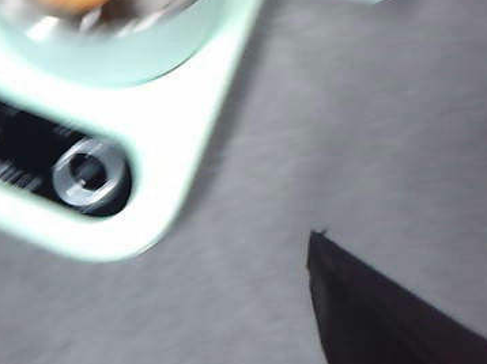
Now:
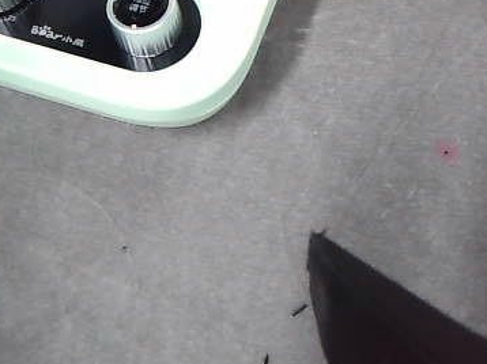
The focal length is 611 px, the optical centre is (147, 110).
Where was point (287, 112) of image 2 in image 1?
[201, 229]
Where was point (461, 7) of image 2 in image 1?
[348, 144]
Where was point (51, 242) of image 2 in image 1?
[0, 337]
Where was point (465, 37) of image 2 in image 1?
[347, 172]
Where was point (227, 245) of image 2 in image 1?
[146, 345]
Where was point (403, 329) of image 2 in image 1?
on the gripper
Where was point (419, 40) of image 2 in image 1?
[311, 171]
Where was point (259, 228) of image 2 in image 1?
[171, 332]
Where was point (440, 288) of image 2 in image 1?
out of view
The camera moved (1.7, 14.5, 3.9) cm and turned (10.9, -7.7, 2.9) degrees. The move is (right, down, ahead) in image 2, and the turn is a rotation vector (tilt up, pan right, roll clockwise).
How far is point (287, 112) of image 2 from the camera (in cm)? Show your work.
Match in image 1: (201, 229)
Lens distortion: small
Corrected for the turn = (201, 229) rotated by (-10.9, 7.7, -2.9) degrees = (301, 355)
Disparity in y = 355 − 112 = 243 px
Pixels from centre = 355 − 110 = 245 px
Depth = (focal length × move down − pixels from centre × move ahead) / disparity = (611 × 14.5 − 245 × 3.9) / 243 = (8859.5 − 955.5) / 243 = 7904 / 243 = 32.5 cm
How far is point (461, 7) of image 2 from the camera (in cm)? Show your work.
Match in image 1: (348, 144)
Lens distortion: small
Corrected for the turn = (348, 144) rotated by (-10.9, 7.7, -2.9) degrees = (456, 255)
Disparity in y = 255 − 7 = 248 px
Pixels from centre = 255 − 110 = 145 px
Depth = (focal length × move down − pixels from centre × move ahead) / disparity = (611 × 14.5 − 145 × 3.9) / 248 = (8859.5 − 565.5) / 248 = 8294 / 248 = 33.4 cm
